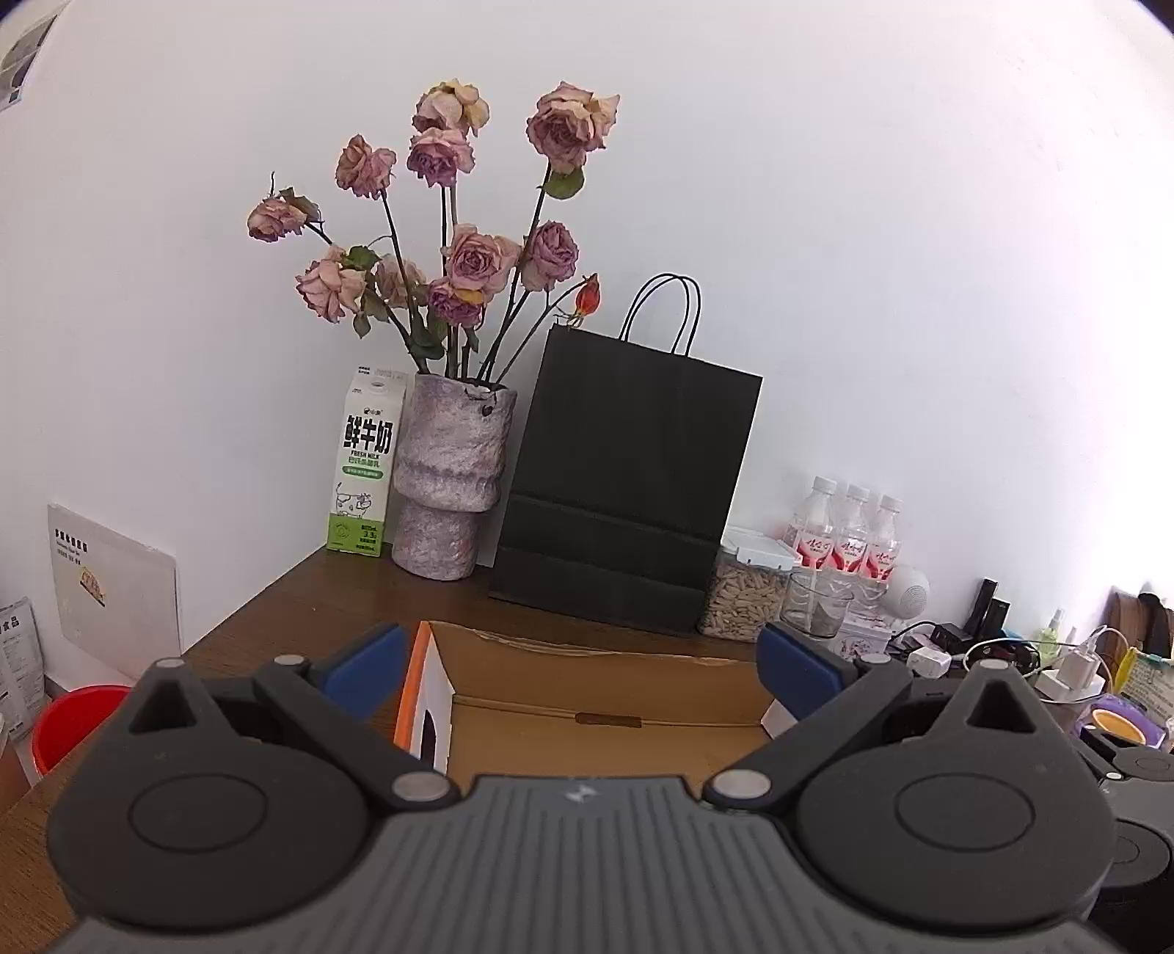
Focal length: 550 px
Query: Would the black paper bag at [633, 442] go between two walls 20 inches apart? Return a boolean.
Result: true
Query: Compute the depth of the black paper bag at [633, 442] in camera coordinates.
Result: around 24 inches
Query: Tell me the distance from the camera to the milk carton at [376, 392].
Result: around 25 inches
